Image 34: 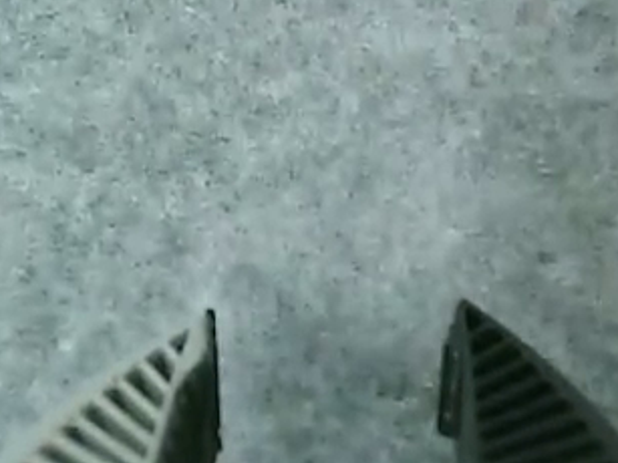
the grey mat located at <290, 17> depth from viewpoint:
18.8 centimetres
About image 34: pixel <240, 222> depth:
17.6 centimetres
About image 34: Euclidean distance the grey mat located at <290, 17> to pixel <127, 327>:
7.2 centimetres
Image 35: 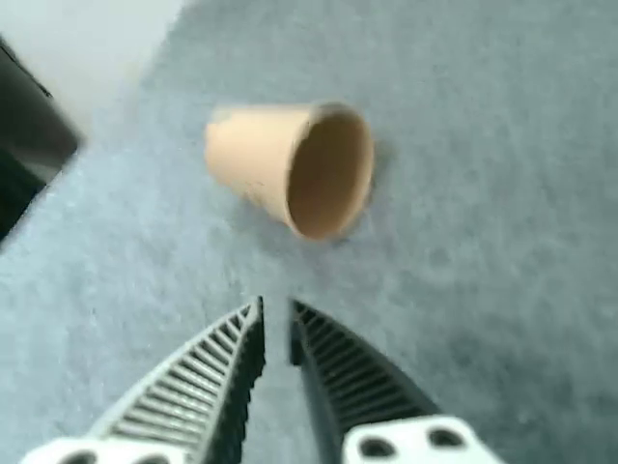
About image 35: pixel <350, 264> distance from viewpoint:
25.1 centimetres
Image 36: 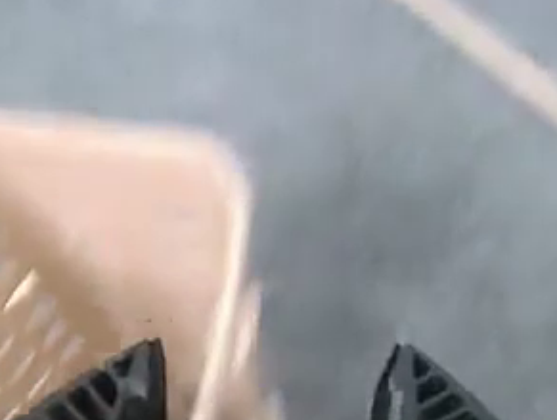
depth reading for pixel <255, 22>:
39.5 centimetres
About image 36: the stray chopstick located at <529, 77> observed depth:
36.8 centimetres
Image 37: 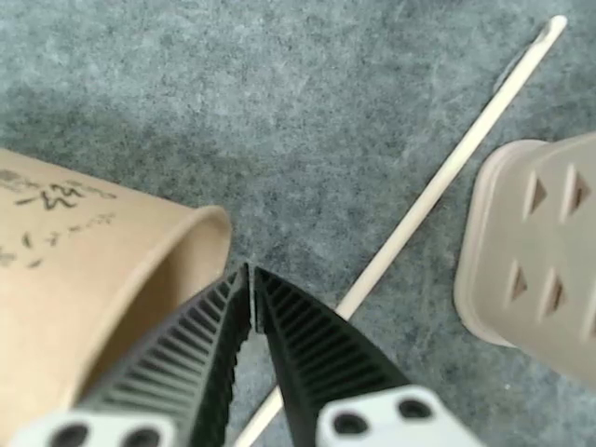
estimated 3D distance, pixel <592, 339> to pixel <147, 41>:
15.7 centimetres
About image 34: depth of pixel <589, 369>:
17.0 centimetres
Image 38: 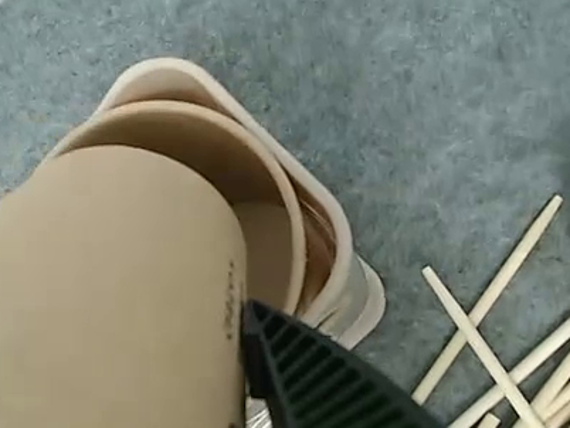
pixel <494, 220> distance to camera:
29.6 centimetres
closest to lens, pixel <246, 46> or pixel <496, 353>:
pixel <496, 353>
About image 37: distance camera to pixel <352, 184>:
15.1 centimetres
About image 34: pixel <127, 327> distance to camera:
17.0 centimetres
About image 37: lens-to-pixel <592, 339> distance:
10.0 centimetres
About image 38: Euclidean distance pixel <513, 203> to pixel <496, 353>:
6.9 centimetres
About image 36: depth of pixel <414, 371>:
12.8 centimetres
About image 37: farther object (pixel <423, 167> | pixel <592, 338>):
pixel <423, 167>
